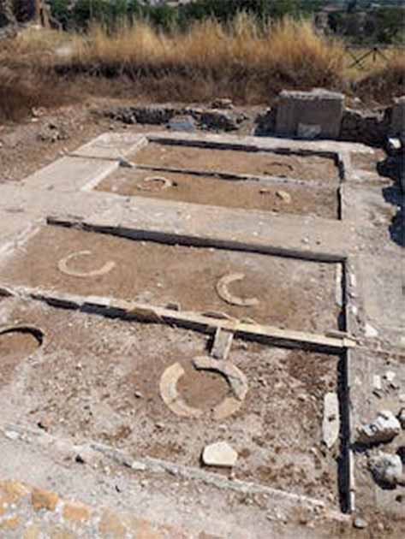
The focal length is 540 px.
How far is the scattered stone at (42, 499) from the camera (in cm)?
312.3
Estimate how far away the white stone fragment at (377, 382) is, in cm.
415.2
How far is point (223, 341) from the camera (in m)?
4.586
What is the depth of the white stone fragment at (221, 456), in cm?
360.4
